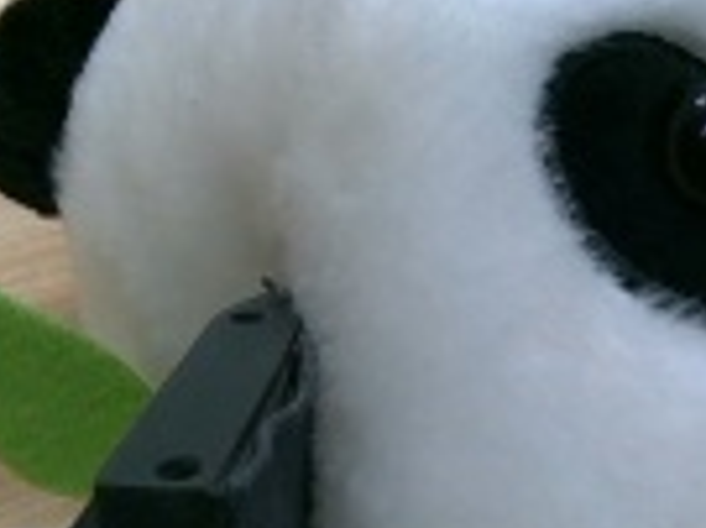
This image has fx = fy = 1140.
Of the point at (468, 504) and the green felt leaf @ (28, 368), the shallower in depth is the point at (468, 504).
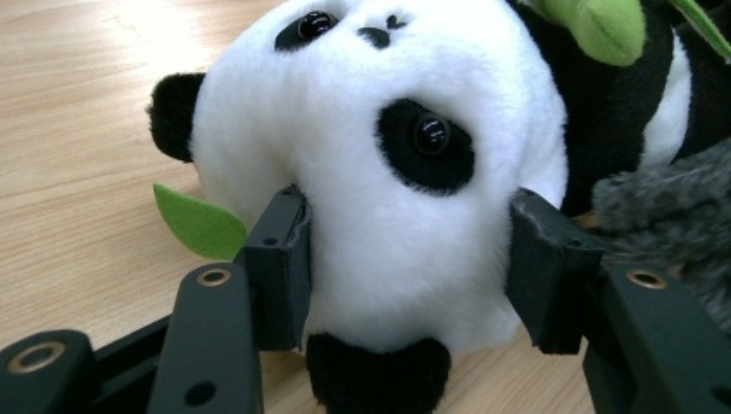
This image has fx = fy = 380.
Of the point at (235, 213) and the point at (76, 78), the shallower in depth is the point at (235, 213).
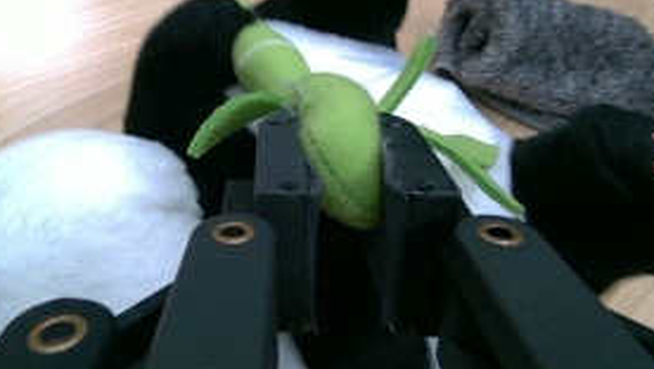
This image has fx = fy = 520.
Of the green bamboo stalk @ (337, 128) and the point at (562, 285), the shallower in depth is the point at (562, 285).
